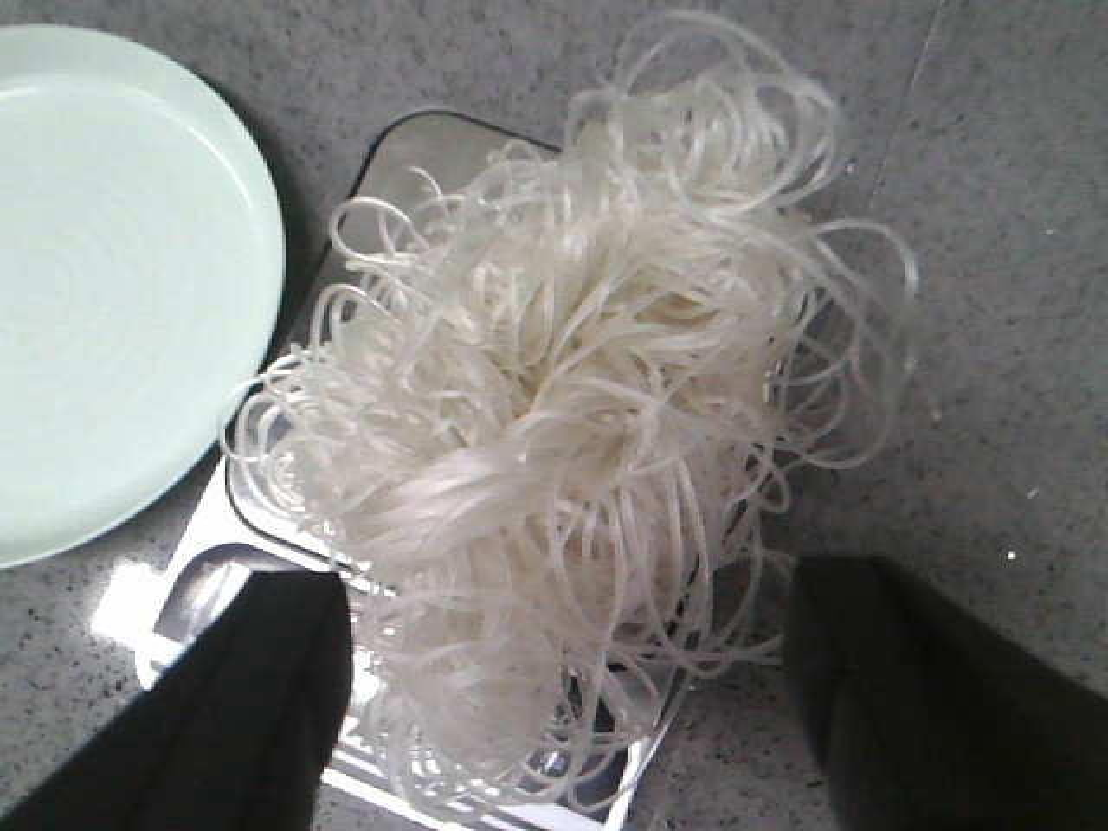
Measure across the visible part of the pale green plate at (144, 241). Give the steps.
True size ≈ 15.9 cm
Opposite edges: (141, 47), (141, 508)
Size in pixels = 508 - 47 = 461 px
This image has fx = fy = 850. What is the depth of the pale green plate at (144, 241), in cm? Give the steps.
Distance from the camera = focal length · true size / size in pixels = 850 · 15.9 / 461 = 29.3 cm
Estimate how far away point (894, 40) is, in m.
0.322
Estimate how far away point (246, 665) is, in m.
0.086
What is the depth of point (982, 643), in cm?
8.5
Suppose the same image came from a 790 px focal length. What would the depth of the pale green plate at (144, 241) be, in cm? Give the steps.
Distance from the camera = focal length · true size / size in pixels = 790 · 15.9 / 461 = 27.2 cm
